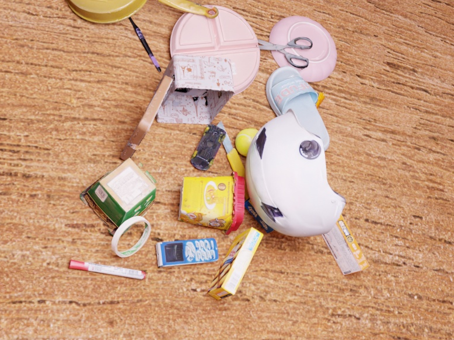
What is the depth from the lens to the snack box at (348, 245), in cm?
117.2
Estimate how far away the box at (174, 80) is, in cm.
110.2
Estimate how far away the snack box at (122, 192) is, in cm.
103.7
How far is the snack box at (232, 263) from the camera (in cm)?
106.8
